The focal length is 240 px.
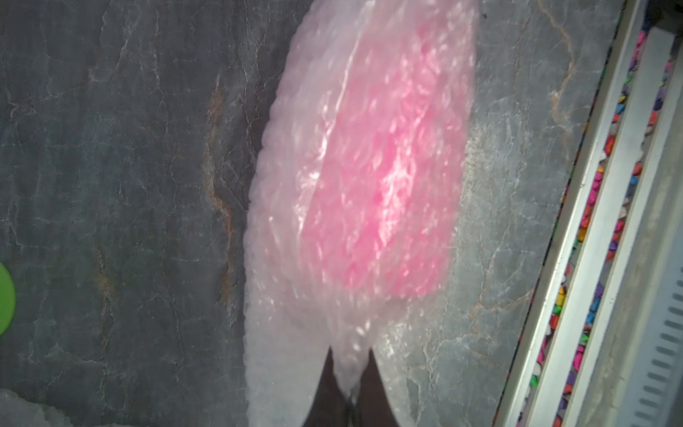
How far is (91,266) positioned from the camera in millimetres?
194

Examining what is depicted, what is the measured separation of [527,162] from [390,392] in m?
0.209

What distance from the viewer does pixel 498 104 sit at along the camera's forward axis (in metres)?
0.195

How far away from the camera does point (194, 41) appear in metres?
0.191

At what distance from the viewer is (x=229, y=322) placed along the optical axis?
0.196 metres

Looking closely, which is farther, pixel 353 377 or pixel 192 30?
pixel 192 30

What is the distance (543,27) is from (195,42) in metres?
0.282

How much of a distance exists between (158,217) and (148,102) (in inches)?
3.44

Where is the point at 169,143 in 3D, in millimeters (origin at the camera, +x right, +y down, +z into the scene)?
(-140, -51, 193)

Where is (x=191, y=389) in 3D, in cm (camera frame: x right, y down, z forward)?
(-12.6, 13.8, 19.6)

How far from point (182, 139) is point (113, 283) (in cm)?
12.3

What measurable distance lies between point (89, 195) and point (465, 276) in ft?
1.022

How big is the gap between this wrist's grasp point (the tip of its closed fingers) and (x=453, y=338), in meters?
0.145

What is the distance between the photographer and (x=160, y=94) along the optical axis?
19.2cm

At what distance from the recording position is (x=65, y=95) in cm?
19.1

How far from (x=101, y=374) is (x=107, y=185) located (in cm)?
14.5

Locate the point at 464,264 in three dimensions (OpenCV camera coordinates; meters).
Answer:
(0.099, 0.042, 0.197)

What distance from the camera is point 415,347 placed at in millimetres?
197

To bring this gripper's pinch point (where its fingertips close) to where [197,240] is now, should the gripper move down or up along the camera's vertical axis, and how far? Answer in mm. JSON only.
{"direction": "up", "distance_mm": 28}

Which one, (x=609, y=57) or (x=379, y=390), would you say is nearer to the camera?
(x=379, y=390)

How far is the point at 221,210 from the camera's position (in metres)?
0.194

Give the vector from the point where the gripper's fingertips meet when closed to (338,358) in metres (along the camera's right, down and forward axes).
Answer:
(-0.002, -0.006, -0.018)

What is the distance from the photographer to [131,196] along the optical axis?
19.3 centimetres

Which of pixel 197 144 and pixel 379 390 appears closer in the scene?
pixel 379 390

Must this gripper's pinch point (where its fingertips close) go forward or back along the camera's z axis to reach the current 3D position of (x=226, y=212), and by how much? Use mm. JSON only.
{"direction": "forward", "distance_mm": 99}
